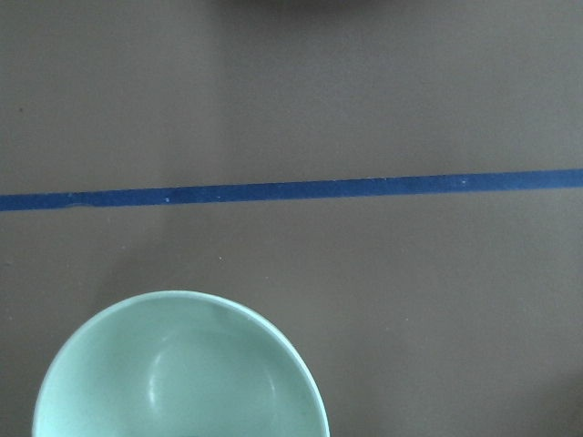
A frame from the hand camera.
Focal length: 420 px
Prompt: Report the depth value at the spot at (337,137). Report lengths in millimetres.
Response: 239

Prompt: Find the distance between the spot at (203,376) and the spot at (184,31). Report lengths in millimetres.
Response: 199

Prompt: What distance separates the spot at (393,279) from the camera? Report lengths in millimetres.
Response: 234

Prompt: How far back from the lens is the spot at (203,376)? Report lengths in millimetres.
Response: 232

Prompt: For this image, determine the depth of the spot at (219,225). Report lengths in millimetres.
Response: 243

